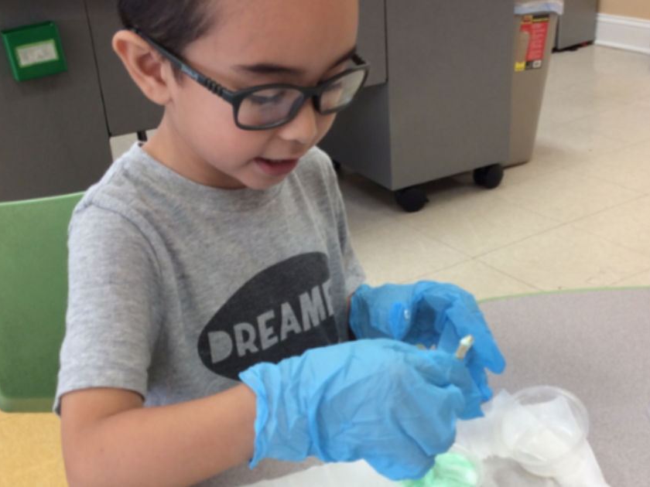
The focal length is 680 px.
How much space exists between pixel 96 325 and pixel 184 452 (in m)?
0.13

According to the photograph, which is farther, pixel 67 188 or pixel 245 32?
pixel 67 188

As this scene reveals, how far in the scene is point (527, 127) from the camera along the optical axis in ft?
8.59

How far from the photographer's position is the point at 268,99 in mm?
611

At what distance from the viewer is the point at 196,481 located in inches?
22.4

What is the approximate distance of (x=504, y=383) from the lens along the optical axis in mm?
724

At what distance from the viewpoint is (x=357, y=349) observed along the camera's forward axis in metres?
0.56

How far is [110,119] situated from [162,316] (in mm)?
1091

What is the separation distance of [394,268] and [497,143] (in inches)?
27.6

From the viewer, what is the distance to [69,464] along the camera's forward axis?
56cm

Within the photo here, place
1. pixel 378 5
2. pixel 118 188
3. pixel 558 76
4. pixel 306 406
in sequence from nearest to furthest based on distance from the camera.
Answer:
pixel 306 406 → pixel 118 188 → pixel 378 5 → pixel 558 76

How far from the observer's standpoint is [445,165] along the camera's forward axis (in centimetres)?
236

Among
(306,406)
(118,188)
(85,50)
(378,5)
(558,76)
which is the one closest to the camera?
(306,406)

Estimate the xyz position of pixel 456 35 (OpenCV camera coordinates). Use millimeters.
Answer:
(418, -663, 2175)

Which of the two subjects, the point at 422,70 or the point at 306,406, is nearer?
the point at 306,406

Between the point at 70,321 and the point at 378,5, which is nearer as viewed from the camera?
the point at 70,321

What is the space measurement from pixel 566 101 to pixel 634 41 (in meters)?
1.08

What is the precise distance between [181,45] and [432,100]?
170 centimetres

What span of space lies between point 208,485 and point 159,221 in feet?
0.88

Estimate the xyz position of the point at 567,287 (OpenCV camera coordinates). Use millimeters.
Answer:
(664, 120, 1871)

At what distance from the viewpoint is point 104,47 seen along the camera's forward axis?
5.20 feet

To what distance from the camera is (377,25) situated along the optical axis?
2018 mm

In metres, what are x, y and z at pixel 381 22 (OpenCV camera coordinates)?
(0.17, -0.66, 2.02)
